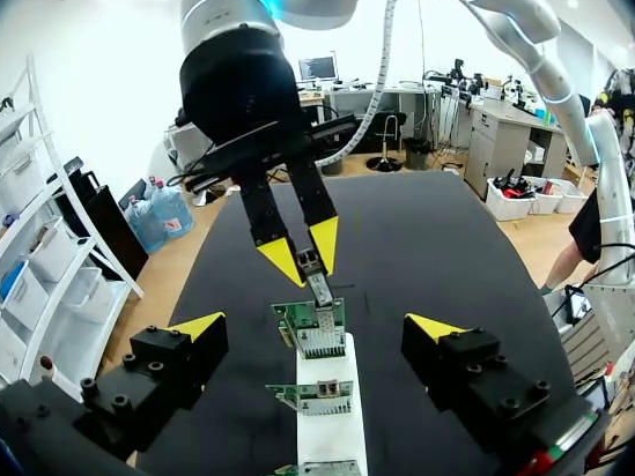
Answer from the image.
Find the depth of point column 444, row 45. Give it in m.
1.89 m

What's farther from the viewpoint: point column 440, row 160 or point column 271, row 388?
point column 440, row 160

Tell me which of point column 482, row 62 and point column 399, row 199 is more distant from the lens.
point column 482, row 62

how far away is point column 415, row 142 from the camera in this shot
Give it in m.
2.15 m

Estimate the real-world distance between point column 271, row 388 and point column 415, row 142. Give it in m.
2.48 m

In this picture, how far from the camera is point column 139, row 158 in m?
1.84 m

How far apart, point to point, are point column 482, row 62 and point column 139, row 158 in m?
4.07 m

